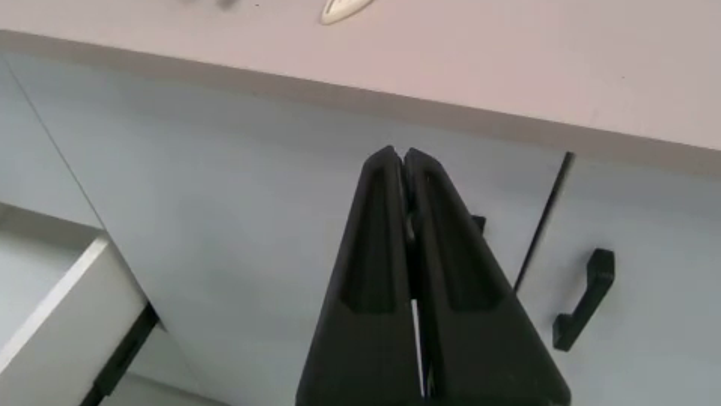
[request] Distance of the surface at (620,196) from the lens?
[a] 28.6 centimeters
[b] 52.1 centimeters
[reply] a
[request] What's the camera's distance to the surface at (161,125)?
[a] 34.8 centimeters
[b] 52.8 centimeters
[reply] a
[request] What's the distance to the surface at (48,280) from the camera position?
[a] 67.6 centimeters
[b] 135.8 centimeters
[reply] a
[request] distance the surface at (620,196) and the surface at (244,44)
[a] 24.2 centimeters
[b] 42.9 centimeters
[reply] a
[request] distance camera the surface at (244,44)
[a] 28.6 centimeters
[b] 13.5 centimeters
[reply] a
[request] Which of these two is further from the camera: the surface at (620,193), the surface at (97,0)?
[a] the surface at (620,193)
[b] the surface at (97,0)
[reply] b
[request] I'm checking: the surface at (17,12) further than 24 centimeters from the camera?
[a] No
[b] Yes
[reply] b
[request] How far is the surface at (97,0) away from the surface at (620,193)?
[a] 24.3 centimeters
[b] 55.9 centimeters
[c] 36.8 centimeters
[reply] c
